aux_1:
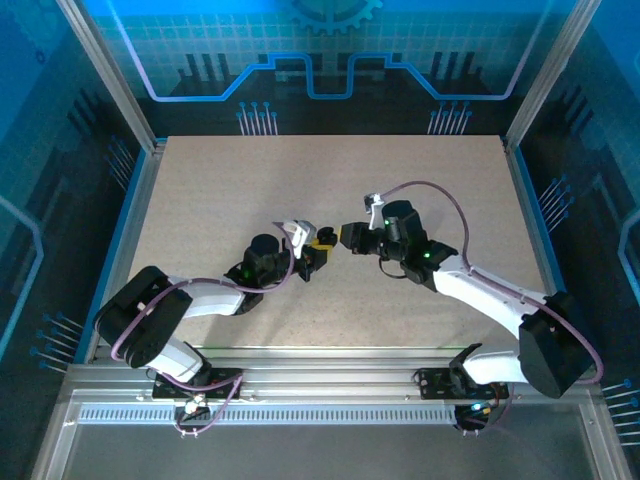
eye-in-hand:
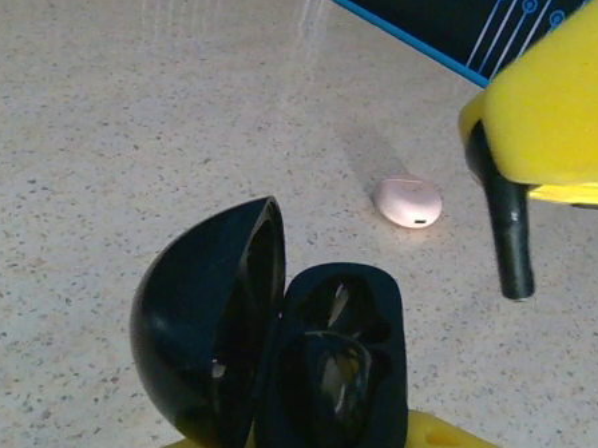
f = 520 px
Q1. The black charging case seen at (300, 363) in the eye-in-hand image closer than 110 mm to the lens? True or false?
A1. True.

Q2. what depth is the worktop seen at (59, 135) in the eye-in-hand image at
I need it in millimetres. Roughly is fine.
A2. 348 mm.

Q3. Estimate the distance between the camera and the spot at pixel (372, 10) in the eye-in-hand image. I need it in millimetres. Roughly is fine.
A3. 753 mm.

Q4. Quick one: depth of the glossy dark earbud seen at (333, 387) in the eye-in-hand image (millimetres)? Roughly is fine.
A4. 61 mm.

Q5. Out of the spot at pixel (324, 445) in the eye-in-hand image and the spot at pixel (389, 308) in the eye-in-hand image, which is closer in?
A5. The spot at pixel (324, 445) in the eye-in-hand image.

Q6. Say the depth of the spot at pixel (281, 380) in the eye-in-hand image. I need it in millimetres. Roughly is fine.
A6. 68 mm.

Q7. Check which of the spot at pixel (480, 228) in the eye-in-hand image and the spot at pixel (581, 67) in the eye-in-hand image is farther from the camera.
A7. The spot at pixel (480, 228) in the eye-in-hand image.

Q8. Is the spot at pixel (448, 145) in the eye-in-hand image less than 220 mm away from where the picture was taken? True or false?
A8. False.

